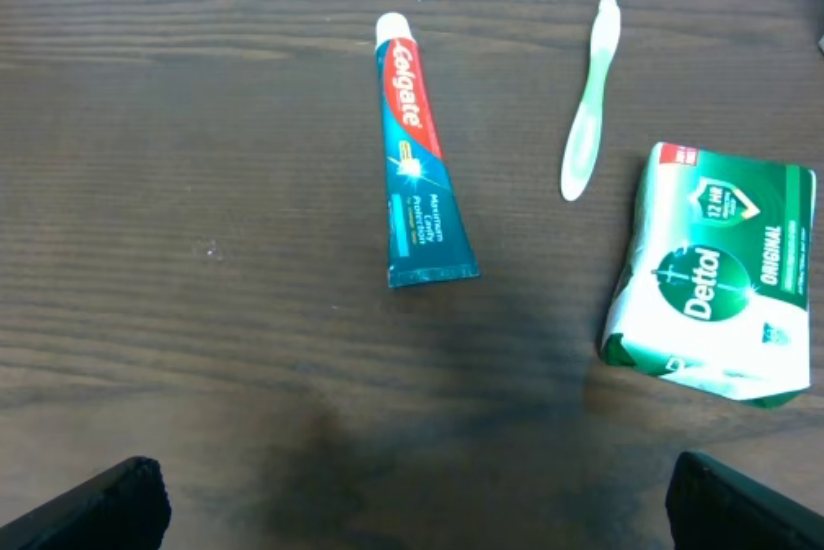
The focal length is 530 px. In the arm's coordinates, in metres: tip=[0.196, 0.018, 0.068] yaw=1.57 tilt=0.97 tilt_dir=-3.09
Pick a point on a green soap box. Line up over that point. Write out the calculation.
Green soap box: pixel (715, 268)
Where the gripper would land: (418, 529)
Offset right in the picture ≈ 0.095 m
Offset up in the picture ≈ 0.072 m
Picture right, in the arm's axes = (cos(yaw), sin(yaw)) = (cos(1.57), sin(1.57)) = (0.001, 1.000)
Picture up, in the arm's axes = (-sin(yaw), cos(yaw)) = (-1.000, 0.001)
Move = offset right × picture right + offset up × picture up = 0.095 × (0.001, 1.000) + 0.072 × (-1.000, 0.001) = (-0.072, 0.095) m
Goal = tip + move = (0.196, 0.018) + (-0.072, 0.095) = (0.124, 0.113) m
Length of the move = √((-0.072)² + 0.095²) = 0.119 m
Lined up already (within 0.02 m)? 0.119 ≥ 0.02, so no
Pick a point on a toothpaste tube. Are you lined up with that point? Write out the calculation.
Toothpaste tube: pixel (420, 155)
Where the gripper would land: (418, 529)
Offset right in the picture ≈ 0.002 m
Offset up in the picture ≈ 0.137 m
Picture right, in the arm's axes = (cos(yaw), sin(yaw)) = (cos(1.57), sin(1.57)) = (0.001, 1.000)
Picture up, in the arm's axes = (-sin(yaw), cos(yaw)) = (-1.000, 0.001)
Move = offset right × picture right + offset up × picture up = 0.002 × (0.001, 1.000) + 0.137 × (-1.000, 0.001) = (-0.137, 0.002) m
Goal = tip + move = (0.196, 0.018) + (-0.137, 0.002) = (0.059, 0.020) m
Length of the move = √((-0.137)² + 0.002²) = 0.137 m
Lined up (within 0.02 m)? 0.137 ≥ 0.02, so no
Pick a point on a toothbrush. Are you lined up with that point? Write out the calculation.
Toothbrush: pixel (589, 98)
Where the gripper would land: (418, 529)
Offset right in the picture ≈ 0.078 m
Offset up in the picture ≈ 0.175 m
Picture right, in the arm's axes = (cos(yaw), sin(yaw)) = (cos(1.57), sin(1.57)) = (0.001, 1.000)
Picture up, in the arm's axes = (-sin(yaw), cos(yaw)) = (-1.000, 0.001)
Move = offset right × picture right + offset up × picture up = 0.078 × (0.001, 1.000) + 0.175 × (-1.000, 0.001) = (-0.175, 0.078) m
Goal = tip + move = (0.196, 0.018) + (-0.175, 0.078) = (0.021, 0.096) m
Length of the move = √((-0.175)² + 0.078²) = 0.192 m
Lined up (within 0.02 m)? 0.192 ≥ 0.02, so no
